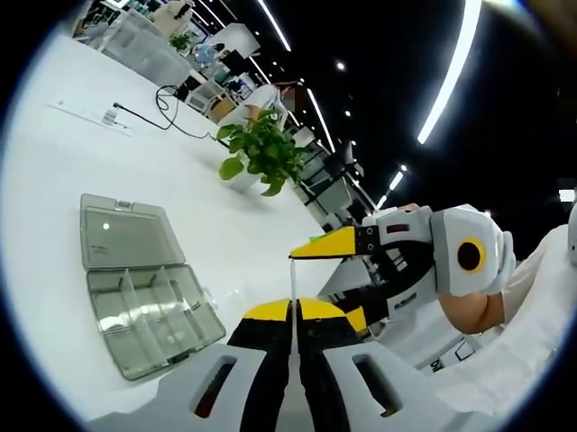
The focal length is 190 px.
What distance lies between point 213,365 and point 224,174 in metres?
0.633

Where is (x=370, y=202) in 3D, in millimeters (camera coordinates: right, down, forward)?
(2311, -384, 5285)

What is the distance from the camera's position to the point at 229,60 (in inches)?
105.59

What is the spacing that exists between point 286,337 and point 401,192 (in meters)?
5.420

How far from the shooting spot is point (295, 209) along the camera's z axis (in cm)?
140.4

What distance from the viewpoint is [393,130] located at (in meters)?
3.270

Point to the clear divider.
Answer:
(293, 286)

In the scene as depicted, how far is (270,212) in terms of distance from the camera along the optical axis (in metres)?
0.865

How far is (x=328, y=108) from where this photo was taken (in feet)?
15.253

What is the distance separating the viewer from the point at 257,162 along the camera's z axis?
63.0 centimetres

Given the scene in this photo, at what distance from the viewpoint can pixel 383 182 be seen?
5023mm

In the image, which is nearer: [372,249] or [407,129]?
[372,249]

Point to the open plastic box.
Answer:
[122, 236]

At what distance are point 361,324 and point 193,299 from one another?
0.752 ft

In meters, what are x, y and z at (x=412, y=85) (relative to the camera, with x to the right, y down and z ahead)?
(1.866, -2.030, 1.996)

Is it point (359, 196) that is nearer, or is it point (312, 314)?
point (312, 314)

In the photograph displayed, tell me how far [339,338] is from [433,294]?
0.133 meters

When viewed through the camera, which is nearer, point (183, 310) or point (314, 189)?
point (183, 310)

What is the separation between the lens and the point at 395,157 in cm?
386.2
